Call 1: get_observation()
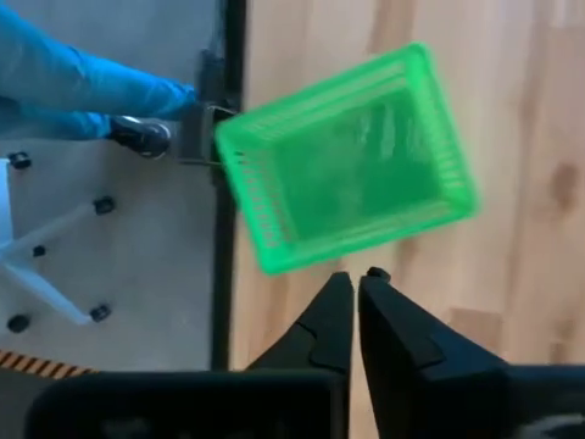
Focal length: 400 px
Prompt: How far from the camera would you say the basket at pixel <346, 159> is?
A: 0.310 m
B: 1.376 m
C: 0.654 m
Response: A: 0.310 m

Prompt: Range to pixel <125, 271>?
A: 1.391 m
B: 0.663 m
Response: A: 1.391 m

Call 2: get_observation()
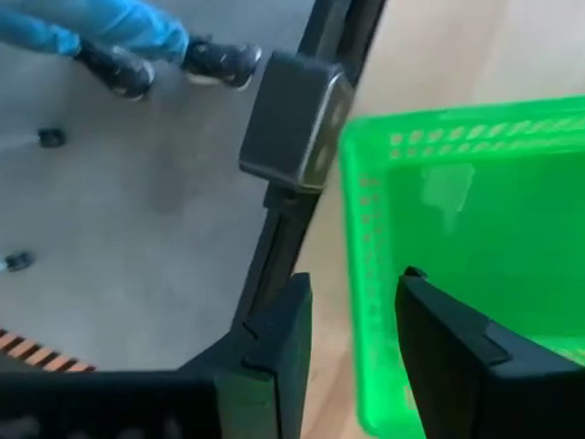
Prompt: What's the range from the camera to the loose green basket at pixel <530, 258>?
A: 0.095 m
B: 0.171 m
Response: B: 0.171 m

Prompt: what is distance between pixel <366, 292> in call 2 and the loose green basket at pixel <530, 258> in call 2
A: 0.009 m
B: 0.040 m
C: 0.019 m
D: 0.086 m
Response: D: 0.086 m

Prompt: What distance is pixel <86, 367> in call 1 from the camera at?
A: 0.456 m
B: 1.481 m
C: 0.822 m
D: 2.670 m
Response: B: 1.481 m

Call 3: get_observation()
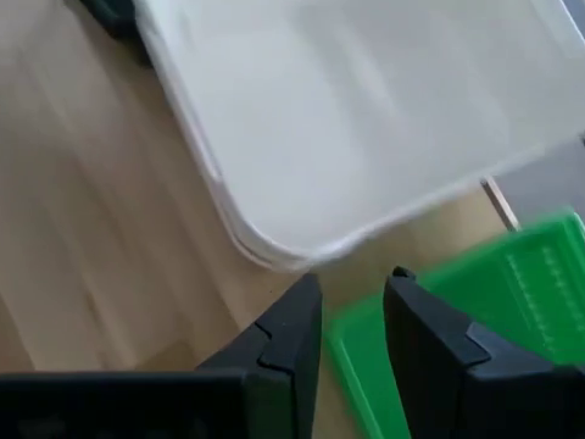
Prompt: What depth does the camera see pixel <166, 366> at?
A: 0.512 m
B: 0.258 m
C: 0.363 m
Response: B: 0.258 m

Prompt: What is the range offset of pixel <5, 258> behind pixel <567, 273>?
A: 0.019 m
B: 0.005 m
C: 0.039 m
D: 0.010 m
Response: C: 0.039 m

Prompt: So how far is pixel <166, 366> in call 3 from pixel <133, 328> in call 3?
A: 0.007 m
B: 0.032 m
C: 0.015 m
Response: B: 0.032 m

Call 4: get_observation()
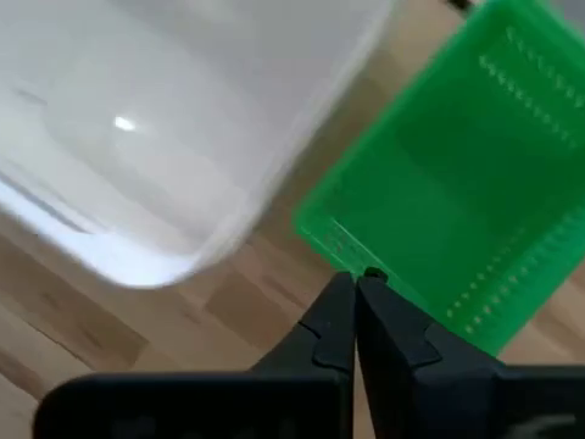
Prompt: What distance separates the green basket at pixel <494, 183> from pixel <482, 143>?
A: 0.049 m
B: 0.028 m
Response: B: 0.028 m

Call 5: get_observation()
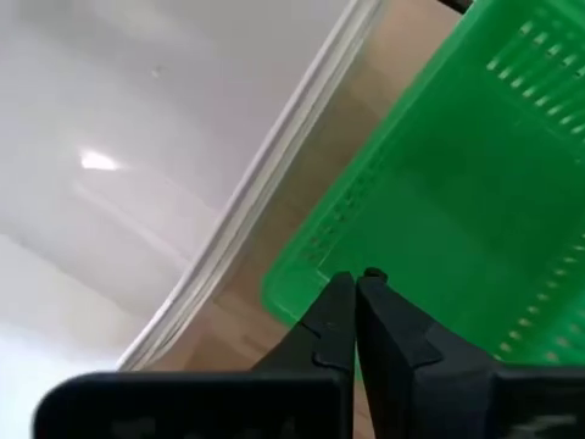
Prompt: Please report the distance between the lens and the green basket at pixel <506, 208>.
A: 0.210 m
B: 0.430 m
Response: A: 0.210 m

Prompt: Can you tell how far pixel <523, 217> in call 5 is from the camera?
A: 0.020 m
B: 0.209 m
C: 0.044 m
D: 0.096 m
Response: B: 0.209 m

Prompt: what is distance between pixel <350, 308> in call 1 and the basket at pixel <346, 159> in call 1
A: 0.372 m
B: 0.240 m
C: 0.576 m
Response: B: 0.240 m

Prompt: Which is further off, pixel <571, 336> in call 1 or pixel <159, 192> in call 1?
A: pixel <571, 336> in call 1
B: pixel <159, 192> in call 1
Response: B: pixel <159, 192> in call 1

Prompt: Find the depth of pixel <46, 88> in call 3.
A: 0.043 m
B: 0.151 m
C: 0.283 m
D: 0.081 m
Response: C: 0.283 m

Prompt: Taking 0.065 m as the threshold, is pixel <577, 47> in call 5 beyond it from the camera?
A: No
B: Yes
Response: B: Yes

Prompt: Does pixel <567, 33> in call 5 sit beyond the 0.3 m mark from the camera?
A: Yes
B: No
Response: B: No

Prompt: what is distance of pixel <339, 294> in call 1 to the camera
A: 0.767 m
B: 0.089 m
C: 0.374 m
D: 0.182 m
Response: B: 0.089 m

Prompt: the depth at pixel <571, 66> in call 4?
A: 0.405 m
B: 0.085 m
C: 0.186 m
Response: C: 0.186 m

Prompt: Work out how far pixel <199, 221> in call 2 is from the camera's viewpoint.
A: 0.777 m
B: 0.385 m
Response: A: 0.777 m

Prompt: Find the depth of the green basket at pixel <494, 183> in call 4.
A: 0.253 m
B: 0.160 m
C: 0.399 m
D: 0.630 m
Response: A: 0.253 m

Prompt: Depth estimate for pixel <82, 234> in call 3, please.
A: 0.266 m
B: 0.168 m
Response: A: 0.266 m

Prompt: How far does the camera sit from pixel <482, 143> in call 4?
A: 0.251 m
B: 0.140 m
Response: A: 0.251 m

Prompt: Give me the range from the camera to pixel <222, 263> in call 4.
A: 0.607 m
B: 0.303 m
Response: B: 0.303 m

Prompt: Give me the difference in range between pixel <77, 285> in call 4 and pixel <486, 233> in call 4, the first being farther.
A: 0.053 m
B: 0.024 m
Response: A: 0.053 m

